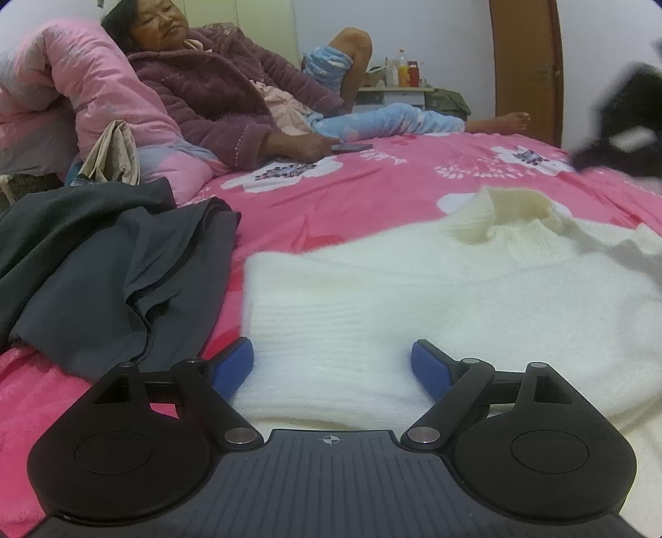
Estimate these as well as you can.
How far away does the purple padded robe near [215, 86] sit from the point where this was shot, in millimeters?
605 mm.
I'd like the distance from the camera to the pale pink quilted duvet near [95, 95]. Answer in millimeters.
385 mm.
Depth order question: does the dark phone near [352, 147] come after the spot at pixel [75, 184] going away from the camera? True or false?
True.
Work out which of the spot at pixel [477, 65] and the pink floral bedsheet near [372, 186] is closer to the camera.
The pink floral bedsheet near [372, 186].
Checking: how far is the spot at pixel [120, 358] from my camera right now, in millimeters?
164 mm.
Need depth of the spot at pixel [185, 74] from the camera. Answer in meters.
0.564 m.
